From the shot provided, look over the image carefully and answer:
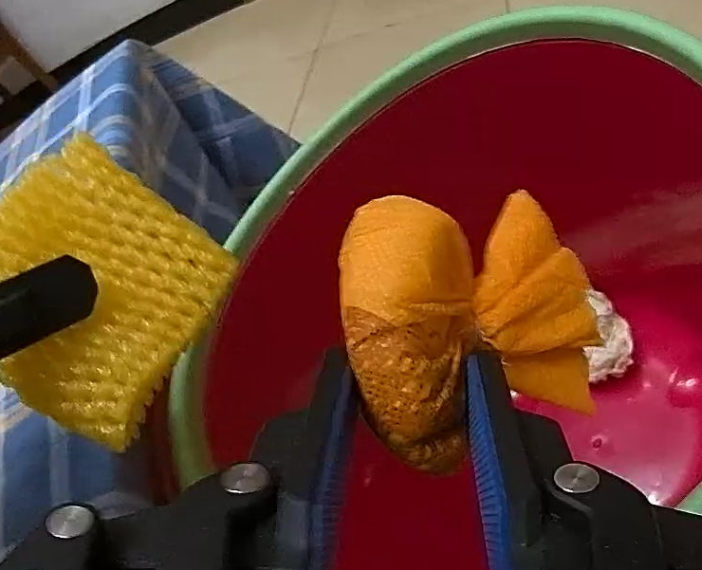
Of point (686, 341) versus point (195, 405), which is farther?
point (686, 341)

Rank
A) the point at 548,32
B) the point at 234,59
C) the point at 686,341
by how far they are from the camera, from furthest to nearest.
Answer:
1. the point at 234,59
2. the point at 686,341
3. the point at 548,32

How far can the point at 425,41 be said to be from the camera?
121.9cm

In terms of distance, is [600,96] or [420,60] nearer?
[600,96]

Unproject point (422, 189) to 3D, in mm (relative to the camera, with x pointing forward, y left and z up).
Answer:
(303, -37, 50)

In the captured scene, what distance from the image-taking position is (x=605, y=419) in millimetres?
359

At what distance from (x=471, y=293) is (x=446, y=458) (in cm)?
3.5

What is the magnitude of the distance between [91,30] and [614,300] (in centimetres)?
227.5

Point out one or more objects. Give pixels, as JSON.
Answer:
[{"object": "foam net", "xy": [109, 283]}, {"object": "orange net bag", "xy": [406, 287]}, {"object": "white crumpled wad", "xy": [610, 330]}]

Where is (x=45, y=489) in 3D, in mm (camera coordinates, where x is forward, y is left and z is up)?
(186, 113, -78)

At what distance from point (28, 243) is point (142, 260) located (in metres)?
0.04

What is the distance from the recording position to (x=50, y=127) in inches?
15.87

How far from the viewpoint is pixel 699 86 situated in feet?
0.56

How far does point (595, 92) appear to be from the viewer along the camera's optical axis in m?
0.23

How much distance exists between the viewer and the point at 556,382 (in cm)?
12.2

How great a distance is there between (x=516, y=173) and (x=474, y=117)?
0.139 ft

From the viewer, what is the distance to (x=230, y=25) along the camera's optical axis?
1794 mm

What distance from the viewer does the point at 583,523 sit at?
0.230ft
